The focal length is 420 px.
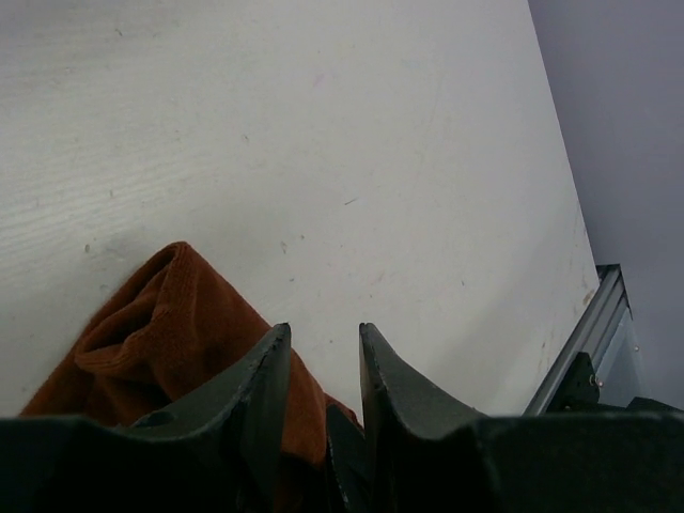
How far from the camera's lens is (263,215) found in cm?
24.0

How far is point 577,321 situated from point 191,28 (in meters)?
0.530

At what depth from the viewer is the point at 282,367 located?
0.392 feet

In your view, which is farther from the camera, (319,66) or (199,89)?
(319,66)

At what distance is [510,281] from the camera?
423 mm

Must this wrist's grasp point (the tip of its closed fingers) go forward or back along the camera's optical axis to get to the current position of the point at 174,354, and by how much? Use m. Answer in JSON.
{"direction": "forward", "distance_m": 0.019}

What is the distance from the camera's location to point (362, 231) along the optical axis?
0.954 ft

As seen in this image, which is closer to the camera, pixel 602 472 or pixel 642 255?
pixel 602 472

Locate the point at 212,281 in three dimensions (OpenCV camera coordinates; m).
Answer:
(-0.062, 0.010, 0.188)

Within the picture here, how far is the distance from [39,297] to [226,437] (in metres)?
0.151

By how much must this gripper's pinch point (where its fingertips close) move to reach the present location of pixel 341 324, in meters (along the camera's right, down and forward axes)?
(0.003, 0.018, 0.125)

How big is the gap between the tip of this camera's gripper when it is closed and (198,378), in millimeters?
66

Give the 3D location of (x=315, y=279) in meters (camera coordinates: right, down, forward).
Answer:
(-0.021, 0.012, 0.261)

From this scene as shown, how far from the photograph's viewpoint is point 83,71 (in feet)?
0.605

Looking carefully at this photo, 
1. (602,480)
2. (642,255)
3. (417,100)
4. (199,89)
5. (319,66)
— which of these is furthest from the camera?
(642,255)

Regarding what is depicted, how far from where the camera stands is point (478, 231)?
389 mm

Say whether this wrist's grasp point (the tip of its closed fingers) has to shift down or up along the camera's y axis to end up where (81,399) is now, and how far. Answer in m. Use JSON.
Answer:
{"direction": "down", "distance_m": 0.033}

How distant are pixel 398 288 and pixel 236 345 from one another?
0.489 ft

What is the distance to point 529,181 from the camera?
46.9 cm

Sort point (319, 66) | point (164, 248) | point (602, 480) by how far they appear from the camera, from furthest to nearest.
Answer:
point (319, 66)
point (164, 248)
point (602, 480)

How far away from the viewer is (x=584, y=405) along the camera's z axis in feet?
1.519

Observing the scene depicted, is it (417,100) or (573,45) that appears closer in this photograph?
(417,100)

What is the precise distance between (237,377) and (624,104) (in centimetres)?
62.4

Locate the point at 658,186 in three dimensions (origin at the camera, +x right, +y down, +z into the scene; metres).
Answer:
(0.415, -0.098, 0.551)

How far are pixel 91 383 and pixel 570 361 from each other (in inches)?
19.74

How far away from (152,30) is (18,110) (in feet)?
0.246

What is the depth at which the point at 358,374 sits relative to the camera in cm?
27.9
